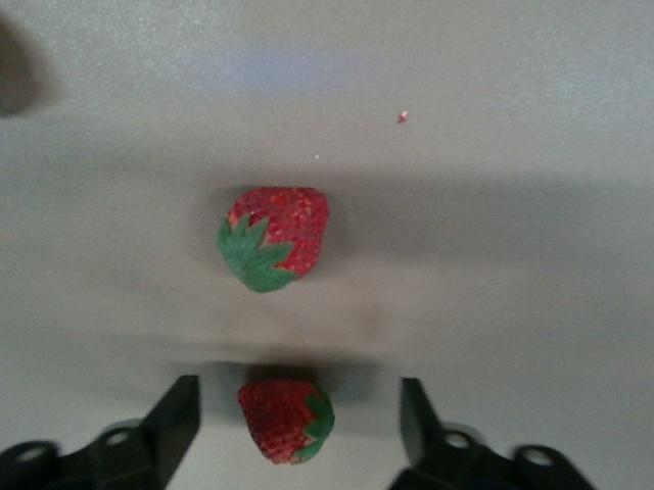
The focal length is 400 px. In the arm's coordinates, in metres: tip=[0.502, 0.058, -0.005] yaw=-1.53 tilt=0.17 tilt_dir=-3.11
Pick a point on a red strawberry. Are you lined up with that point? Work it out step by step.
Red strawberry: pixel (289, 413)
Spot straight below the gripper: (303, 390)
Error right in the picture: about -0.004 m
Error up in the picture: about 0.002 m
Picture right, in the arm's axes = (cos(yaw), sin(yaw)) = (cos(-1.53), sin(-1.53)) = (0.041, -0.999)
Picture up, in the arm's axes = (-sin(yaw), cos(yaw)) = (0.999, 0.041)
Move = error right * picture right + error up * picture up = -0.004 * (0.041, -0.999) + 0.002 * (0.999, 0.041) = (0.002, 0.004) m
Target = tip + move = (0.502, 0.058) + (0.002, 0.004) = (0.504, 0.062) m
Length of the move = sqrt(0.002^2 + 0.004^2) = 0.004 m
Lined up (within 0.02 m)? 0.004 < 0.02, so yes
